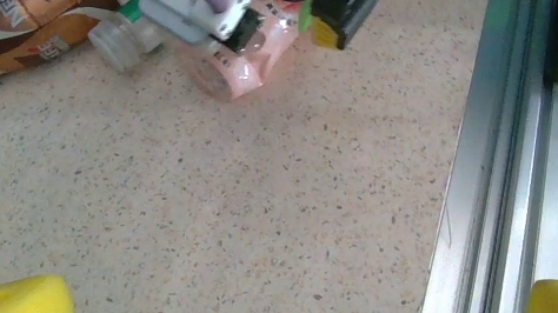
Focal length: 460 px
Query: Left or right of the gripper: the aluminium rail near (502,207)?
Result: right
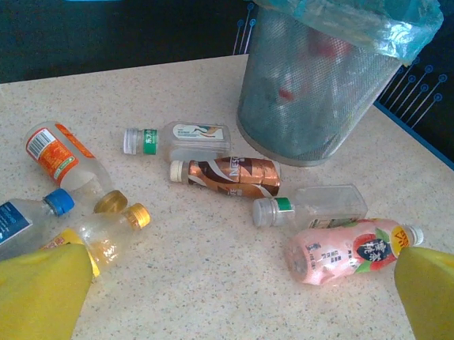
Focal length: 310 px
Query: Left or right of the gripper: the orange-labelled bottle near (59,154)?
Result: left
